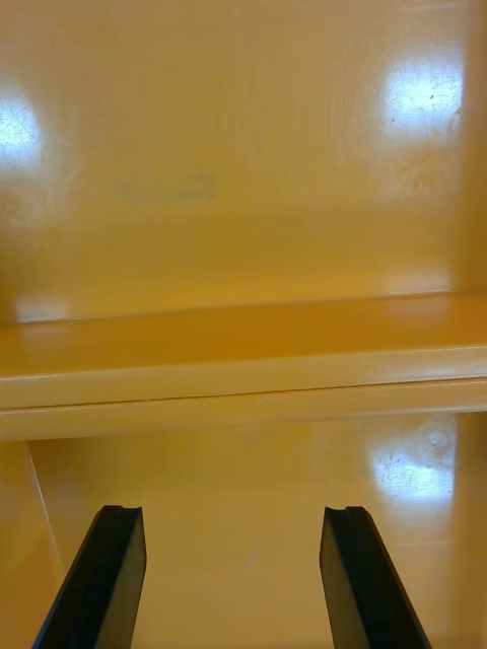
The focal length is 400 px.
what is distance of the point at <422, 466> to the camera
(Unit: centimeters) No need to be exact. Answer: The range from the camera to the point at <422, 466> is 26 centimeters.
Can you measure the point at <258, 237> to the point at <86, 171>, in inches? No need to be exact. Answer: Taking depth into account, the point at <258, 237> and the point at <86, 171> are 4 inches apart.
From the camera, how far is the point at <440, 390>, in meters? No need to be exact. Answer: Looking through the camera, the point at <440, 390> is about 0.17 meters away.
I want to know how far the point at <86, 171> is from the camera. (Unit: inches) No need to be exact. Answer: The estimated depth of the point at <86, 171> from the camera is 8 inches.
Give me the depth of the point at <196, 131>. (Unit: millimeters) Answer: Along the camera's viewing axis, the point at <196, 131> is 194 millimeters out.
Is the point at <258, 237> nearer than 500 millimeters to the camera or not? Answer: Yes.
